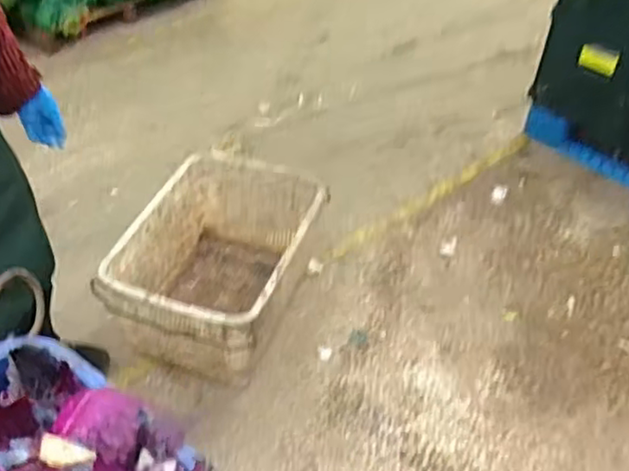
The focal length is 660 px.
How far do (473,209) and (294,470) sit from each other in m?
1.030

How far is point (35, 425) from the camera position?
0.575 m

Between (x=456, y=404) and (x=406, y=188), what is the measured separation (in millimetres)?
851

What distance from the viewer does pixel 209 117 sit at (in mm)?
2365

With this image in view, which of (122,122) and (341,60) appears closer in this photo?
(122,122)

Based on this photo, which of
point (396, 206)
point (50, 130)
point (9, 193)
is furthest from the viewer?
point (396, 206)

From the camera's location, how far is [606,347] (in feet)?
5.705

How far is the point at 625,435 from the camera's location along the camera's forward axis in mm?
1564

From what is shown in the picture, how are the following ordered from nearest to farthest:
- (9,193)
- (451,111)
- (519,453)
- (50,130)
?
(9,193)
(50,130)
(519,453)
(451,111)

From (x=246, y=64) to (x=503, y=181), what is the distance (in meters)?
1.155

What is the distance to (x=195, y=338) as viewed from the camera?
144.7 cm

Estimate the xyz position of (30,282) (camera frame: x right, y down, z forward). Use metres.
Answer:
(-0.304, 0.050, 0.674)

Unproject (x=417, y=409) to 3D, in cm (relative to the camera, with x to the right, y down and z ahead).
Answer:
(23.0, 39.8, 155.2)

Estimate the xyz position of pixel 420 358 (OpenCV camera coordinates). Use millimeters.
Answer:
(250, 299, 1654)

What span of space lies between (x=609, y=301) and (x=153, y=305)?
1193 millimetres

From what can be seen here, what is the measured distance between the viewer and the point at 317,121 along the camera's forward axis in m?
2.383

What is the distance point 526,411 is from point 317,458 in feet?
1.642

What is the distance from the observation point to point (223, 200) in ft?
6.105

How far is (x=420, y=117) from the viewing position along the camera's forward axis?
2350 mm

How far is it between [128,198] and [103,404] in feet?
5.089

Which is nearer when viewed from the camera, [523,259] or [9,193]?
[9,193]

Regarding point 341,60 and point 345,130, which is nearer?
point 345,130

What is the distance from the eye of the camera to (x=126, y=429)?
577 millimetres
